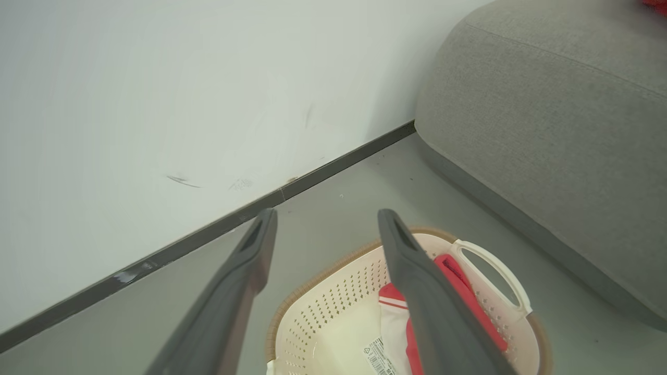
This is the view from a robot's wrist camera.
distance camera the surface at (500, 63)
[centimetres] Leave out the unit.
35.5
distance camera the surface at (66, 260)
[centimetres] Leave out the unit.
40.4
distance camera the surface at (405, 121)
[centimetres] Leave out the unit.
67.9
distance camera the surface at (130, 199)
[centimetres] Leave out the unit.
40.2
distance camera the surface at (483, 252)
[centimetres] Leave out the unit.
31.5
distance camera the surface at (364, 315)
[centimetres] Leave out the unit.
42.8
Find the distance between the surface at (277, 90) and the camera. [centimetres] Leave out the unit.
42.4
